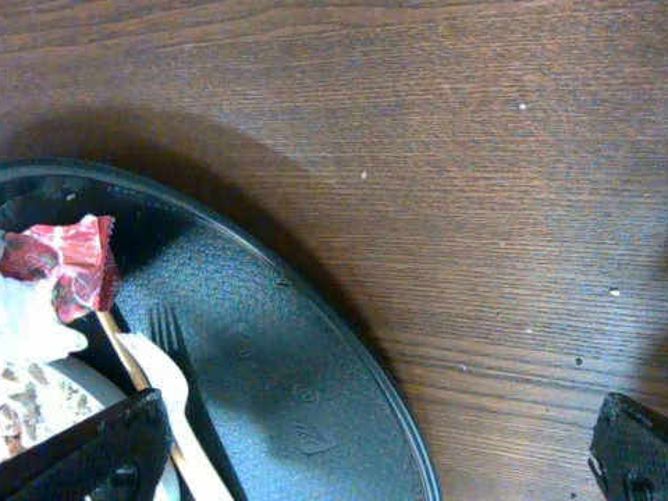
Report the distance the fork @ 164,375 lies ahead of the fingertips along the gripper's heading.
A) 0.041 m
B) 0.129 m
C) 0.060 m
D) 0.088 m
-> B
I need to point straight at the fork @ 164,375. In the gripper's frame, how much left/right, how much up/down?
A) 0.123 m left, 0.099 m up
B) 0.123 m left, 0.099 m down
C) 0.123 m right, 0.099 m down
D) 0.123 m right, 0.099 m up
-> B
